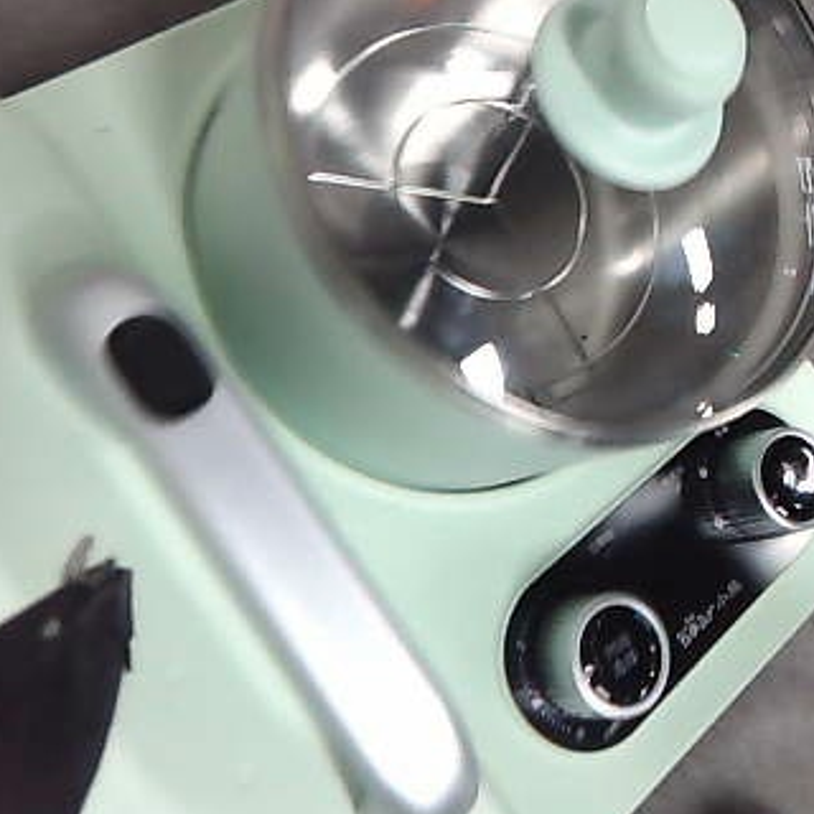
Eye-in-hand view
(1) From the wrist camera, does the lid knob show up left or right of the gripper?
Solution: right
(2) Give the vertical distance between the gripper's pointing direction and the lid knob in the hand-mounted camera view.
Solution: 1.4 inches up
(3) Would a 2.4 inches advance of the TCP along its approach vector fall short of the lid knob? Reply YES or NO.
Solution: YES
